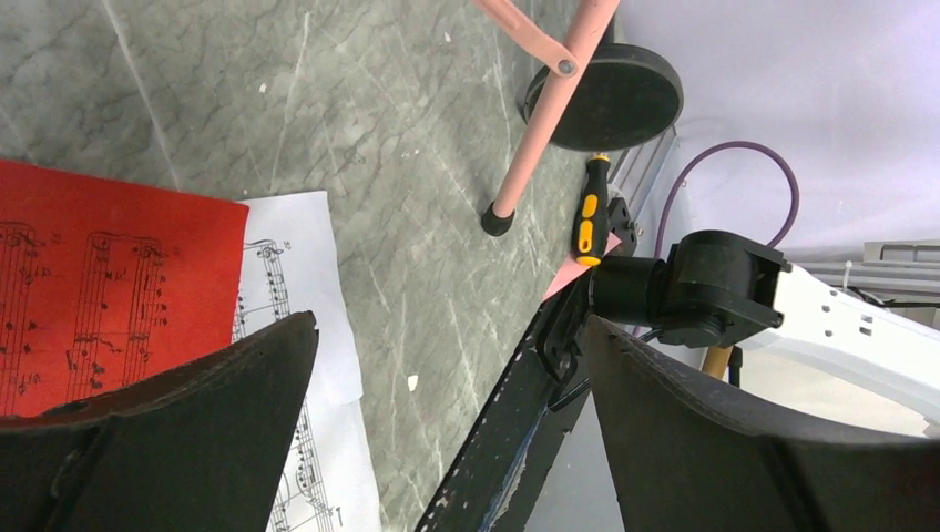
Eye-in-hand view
A gripper sweeps horizontally across the image from the left edge to the right edge. Which does it pass first, the yellow-black screwdriver at [592, 227] or the red page at [122, 249]? Format: JSON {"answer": "the red page"}
For the red page at [122, 249] to stay on its side of the gripper but get farther away, must it move right or left in the camera's view? Format: JSON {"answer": "left"}
For the yellow-black screwdriver at [592, 227] to switch to the other side of the gripper, must it move left or right in the camera's view? Format: JSON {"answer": "left"}
